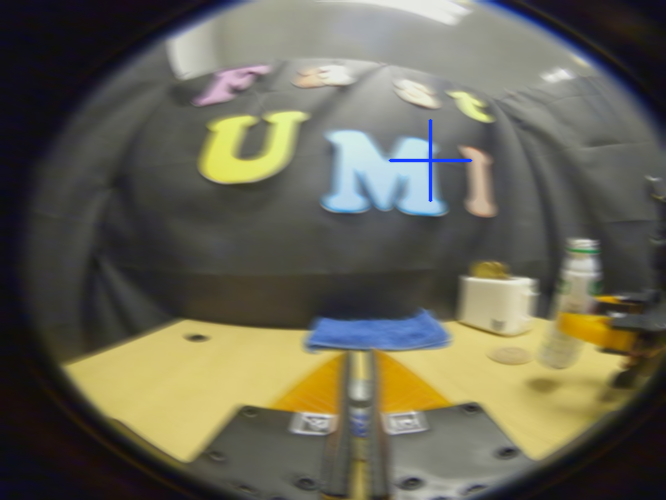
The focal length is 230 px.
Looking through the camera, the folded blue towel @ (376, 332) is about 52.9 centimetres away.
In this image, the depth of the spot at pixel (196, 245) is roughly 62.4 centimetres.
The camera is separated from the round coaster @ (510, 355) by 31.7 centimetres.
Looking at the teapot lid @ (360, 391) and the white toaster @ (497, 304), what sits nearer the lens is the teapot lid.
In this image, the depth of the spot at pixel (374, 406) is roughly 6.3 centimetres.
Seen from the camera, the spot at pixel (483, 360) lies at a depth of 33.6 centimetres.
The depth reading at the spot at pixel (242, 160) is 64.5 centimetres.
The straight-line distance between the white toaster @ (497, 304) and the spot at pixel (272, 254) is 66.0 centimetres.
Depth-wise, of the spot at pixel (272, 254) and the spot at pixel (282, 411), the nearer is the spot at pixel (282, 411).
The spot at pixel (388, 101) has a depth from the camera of 70.4 centimetres.
